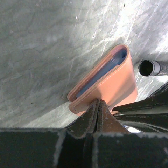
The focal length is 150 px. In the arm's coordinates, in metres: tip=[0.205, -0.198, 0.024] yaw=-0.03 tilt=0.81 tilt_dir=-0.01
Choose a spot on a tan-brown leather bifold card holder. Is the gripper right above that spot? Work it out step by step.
Tan-brown leather bifold card holder: pixel (116, 82)
Going straight down, the gripper lands at: (86, 91)
Error right in the image ~ 0.024 m
Error up in the image ~ 0.012 m
Image right, in the arm's axes = (cos(yaw), sin(yaw)) = (cos(-0.03), sin(-0.03)) = (1.000, -0.030)
Image up, in the arm's axes = (-sin(yaw), cos(yaw)) = (0.030, 1.000)
Move = error right * image right + error up * image up = 0.024 * (1.000, -0.030) + 0.012 * (0.030, 1.000) = (0.024, 0.011) m
Target = tip + move = (0.205, -0.198) + (0.024, 0.011) = (0.229, -0.187) m
Length of the move = sqrt(0.024**2 + 0.011**2) = 0.026 m
Lined up (within 0.02 m)? 0.026 >= 0.02, so no
